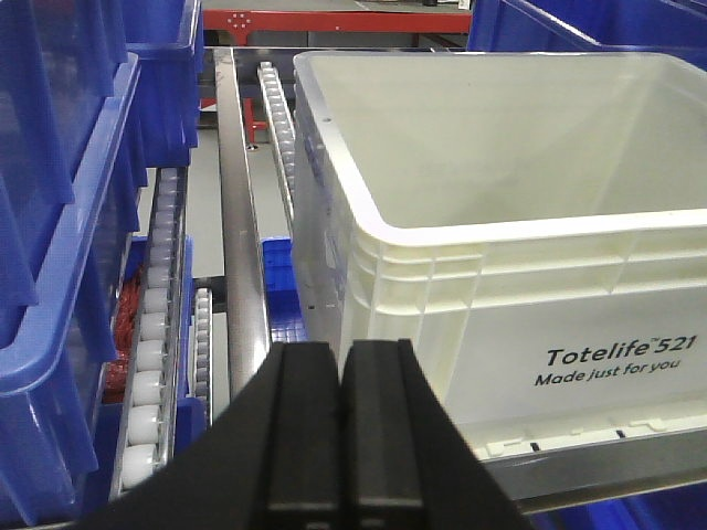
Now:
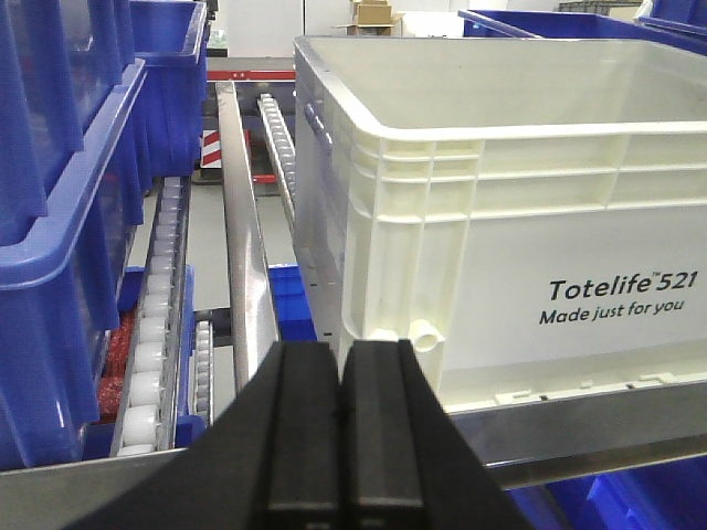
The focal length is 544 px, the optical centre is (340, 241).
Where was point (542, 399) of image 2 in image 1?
[533, 446]
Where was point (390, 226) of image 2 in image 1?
[388, 317]
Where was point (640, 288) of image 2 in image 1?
[637, 352]
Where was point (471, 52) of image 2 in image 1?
[481, 68]
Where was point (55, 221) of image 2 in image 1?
[48, 310]
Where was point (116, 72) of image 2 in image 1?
[107, 81]
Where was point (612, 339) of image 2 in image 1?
[606, 395]
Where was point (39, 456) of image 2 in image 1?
[41, 512]
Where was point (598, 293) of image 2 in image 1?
[595, 358]
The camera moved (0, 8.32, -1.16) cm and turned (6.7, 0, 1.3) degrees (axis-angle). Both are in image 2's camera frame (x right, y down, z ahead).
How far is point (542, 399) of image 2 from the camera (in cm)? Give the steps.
Same point in image 1: (533, 446)
Lens distortion: small
Without the rotation = (533, 446) rotated by (-6.7, 0, -1.3) degrees = (549, 518)
Parallax in y = 518 − 399 = 119 px
Pixels from centre = 518 − 241 = 277 px
Depth = (focal length × move down − pixels from centre × move ahead) ÷ parallax = (544 × 8.32 − 277 × (-1.16)) ÷ 119 = (4526.08 − (-321.32)) ÷ 119 = 4847.4 ÷ 119 = 40.7 cm
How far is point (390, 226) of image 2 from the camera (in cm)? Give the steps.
Same point in image 1: (388, 317)
Lens distortion: small
Without the rotation = (388, 317) rotated by (-6.7, 0, -1.3) degrees = (392, 382)
Parallax in y = 382 − 226 = 156 px
Pixels from centre = 382 − 241 = 141 px
Depth = (focal length × move down − pixels from centre × move ahead) ÷ parallax = (544 × 8.32 − 141 × (-1.16)) ÷ 156 = (4526.08 − (-163.56)) ÷ 156 = 4689.64 ÷ 156 = 30.1 cm
